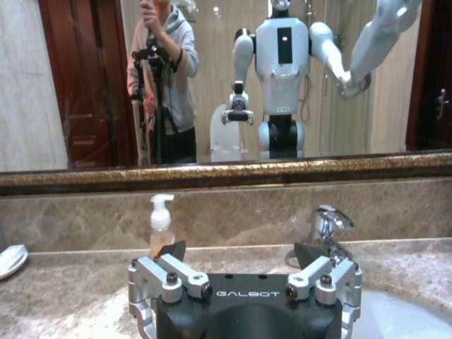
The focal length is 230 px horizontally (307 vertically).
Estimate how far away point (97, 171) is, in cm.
44.6
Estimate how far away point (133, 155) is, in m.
1.457
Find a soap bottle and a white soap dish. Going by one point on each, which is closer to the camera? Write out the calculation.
Soap bottle: at (162, 232), depth ≈ 36.7 cm
White soap dish: at (15, 256), depth ≈ 43.6 cm
Compare the depths: 36.7 < 43.6
Closer: soap bottle
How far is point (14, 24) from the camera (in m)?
0.720
